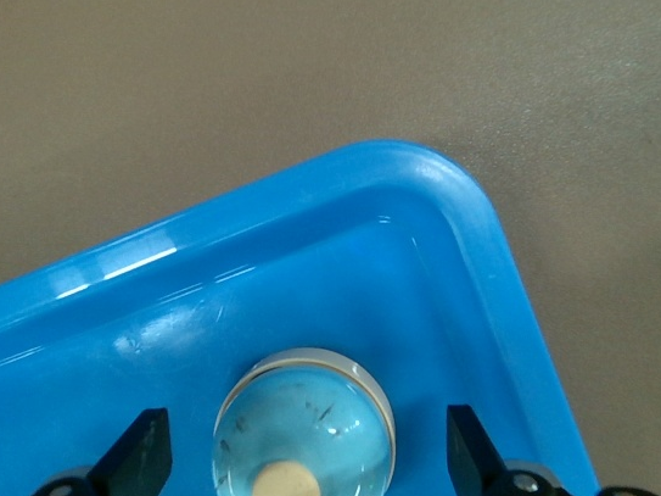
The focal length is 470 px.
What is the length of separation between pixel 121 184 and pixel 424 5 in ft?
0.431

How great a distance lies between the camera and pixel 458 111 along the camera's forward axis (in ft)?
0.551

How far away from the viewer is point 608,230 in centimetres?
16.4

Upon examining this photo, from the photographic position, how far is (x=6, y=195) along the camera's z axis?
0.187 m

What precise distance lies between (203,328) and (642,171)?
0.552 ft

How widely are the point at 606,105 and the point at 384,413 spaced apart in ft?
0.436

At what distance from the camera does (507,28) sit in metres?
0.165

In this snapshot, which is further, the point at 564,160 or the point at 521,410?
the point at 564,160

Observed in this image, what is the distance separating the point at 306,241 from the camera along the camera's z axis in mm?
168

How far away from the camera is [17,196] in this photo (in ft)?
0.611

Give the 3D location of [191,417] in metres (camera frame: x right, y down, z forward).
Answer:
(-0.053, 0.064, 0.180)

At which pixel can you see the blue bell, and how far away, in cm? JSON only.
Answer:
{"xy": [302, 438], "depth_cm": 13.9}

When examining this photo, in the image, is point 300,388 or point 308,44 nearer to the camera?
point 300,388

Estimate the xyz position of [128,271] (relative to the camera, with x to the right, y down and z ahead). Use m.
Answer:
(-0.063, 0.007, 0.148)

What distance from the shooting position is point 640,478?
0.165m

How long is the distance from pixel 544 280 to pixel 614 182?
0.139ft

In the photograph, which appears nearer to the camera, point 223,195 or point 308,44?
point 223,195

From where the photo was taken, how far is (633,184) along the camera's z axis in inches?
6.40
